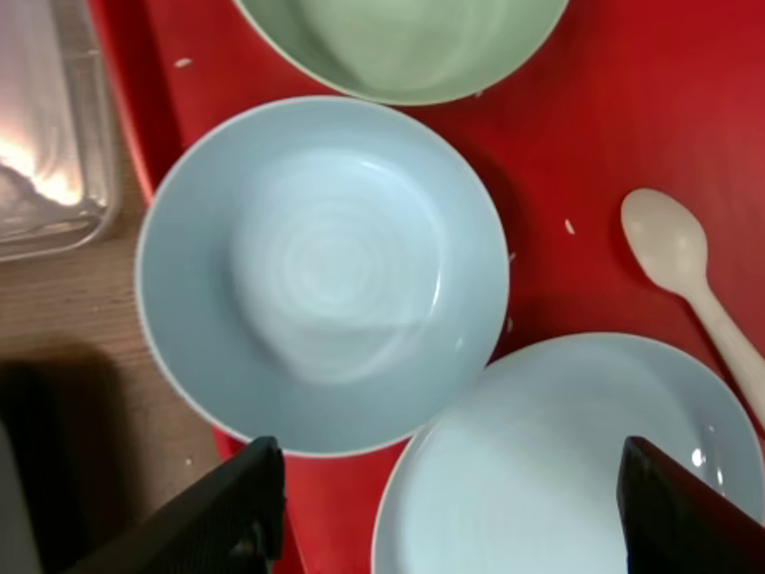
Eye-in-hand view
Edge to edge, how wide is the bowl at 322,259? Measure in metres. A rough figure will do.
That'd be about 0.12 metres.
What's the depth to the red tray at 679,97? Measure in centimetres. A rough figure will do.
24 centimetres, roughly.
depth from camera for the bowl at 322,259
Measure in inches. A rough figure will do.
Close to 9 inches.
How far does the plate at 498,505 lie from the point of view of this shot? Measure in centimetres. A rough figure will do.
I'd estimate 25 centimetres.
